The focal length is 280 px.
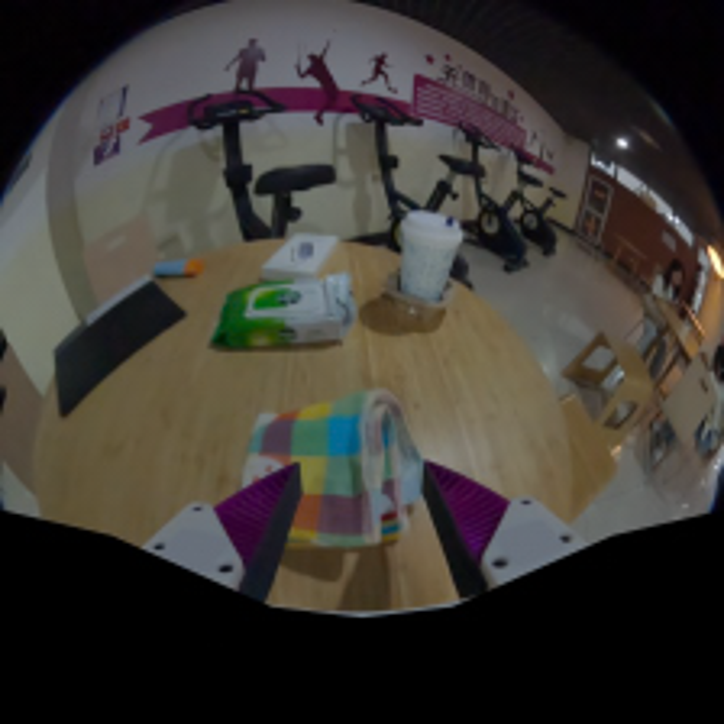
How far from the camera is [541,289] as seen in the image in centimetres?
246.5

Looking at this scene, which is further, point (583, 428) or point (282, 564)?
point (583, 428)

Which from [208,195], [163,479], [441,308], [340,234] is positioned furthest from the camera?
[340,234]

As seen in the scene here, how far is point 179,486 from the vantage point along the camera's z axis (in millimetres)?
226

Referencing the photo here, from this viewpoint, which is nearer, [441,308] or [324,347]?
[324,347]

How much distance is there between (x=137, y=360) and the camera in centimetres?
34.2

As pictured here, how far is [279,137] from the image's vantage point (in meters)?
1.429

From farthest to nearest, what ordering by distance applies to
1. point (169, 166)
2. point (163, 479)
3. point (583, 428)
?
point (169, 166)
point (583, 428)
point (163, 479)

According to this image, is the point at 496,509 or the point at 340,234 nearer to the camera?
the point at 496,509

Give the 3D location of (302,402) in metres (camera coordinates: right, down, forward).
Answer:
(-0.069, 0.047, 0.318)

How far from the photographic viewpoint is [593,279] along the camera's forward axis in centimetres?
304.7

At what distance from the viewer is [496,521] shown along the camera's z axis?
89 millimetres

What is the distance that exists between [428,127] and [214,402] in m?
2.947

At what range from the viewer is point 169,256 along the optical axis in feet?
4.995

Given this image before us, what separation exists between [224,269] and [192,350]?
256 mm

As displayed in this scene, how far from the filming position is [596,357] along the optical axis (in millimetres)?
1728

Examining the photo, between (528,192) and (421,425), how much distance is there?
17.098 feet

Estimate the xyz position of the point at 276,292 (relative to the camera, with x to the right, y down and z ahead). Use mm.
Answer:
(-127, -101, 396)

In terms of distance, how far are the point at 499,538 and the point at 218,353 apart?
1.278 feet

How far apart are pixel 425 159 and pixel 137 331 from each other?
2856 mm

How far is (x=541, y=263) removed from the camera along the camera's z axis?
3.015m

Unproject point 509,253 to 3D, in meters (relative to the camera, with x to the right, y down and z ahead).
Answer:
(1.618, -1.184, 2.661)

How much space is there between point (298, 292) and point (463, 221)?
11.279 ft
